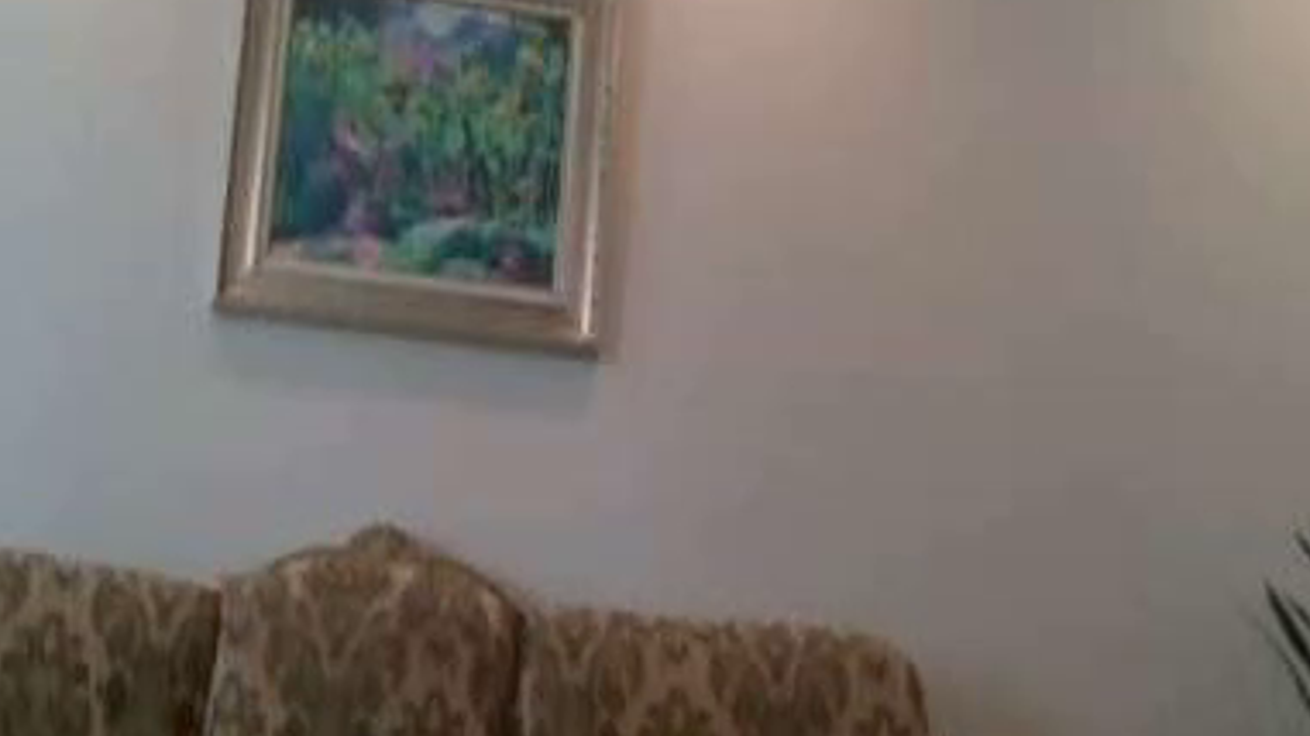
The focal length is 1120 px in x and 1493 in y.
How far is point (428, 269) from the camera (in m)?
2.35
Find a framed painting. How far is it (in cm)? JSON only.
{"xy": [414, 135], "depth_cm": 237.7}
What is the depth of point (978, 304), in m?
2.45
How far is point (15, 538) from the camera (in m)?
2.19
